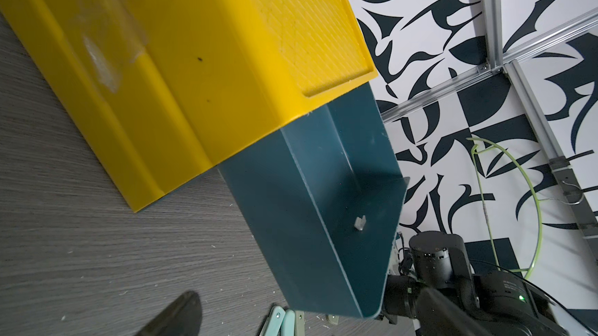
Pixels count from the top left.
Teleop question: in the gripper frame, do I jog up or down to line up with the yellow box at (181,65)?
up
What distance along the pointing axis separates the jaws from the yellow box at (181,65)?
2.9 in
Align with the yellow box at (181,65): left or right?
left
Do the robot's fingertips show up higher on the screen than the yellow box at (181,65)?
no
